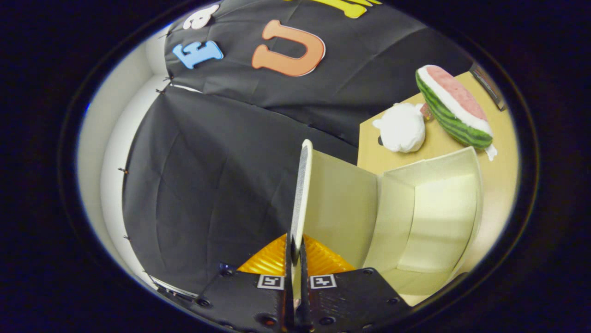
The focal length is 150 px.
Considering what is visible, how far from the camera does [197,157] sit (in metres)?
0.677

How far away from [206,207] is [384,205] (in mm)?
786

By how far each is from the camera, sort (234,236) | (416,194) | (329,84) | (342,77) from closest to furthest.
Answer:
(416,194) < (342,77) < (329,84) < (234,236)

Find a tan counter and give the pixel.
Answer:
(501, 138)

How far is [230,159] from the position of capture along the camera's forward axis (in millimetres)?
740

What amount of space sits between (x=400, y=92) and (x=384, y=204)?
1.920ft

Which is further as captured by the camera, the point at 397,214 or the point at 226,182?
the point at 226,182

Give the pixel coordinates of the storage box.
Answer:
[429, 208]

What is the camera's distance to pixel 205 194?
66.2 cm

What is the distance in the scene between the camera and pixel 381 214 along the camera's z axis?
24.2 cm

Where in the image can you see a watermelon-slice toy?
(455, 106)

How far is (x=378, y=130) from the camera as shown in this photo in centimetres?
56.7

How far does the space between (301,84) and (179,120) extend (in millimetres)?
774

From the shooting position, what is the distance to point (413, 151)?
1.195 ft

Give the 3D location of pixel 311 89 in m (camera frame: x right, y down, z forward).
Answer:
(0.057, -0.447, 0.629)

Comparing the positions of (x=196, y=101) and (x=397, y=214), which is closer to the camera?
(x=397, y=214)

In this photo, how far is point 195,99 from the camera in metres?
0.683

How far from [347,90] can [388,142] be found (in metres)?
0.380

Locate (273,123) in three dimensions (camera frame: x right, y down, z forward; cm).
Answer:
(-15.4, -30.9, 82.7)

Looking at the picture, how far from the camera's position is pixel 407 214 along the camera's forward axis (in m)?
0.269

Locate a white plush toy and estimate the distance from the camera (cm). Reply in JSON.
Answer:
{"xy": [401, 127], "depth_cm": 32.8}
